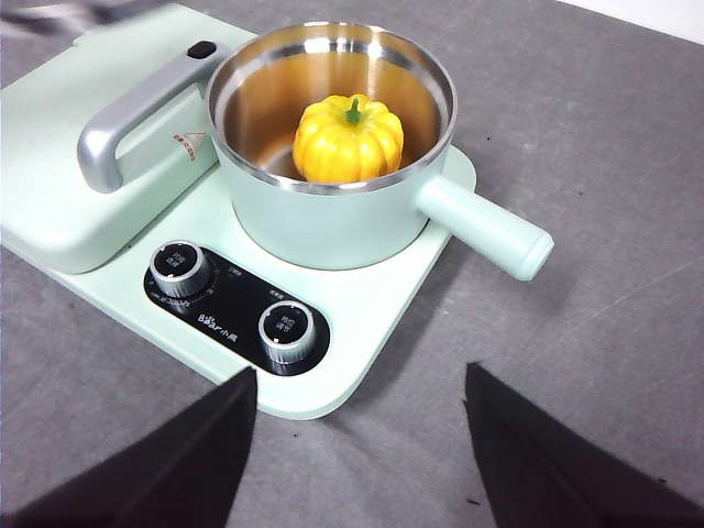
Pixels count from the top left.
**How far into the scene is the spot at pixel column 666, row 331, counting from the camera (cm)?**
38.4

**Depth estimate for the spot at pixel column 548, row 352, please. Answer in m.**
0.372

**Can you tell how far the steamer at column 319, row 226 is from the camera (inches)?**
11.8

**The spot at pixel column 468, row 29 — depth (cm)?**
60.8

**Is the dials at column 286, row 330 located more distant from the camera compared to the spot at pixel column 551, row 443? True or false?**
true

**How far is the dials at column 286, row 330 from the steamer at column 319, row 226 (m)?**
0.065

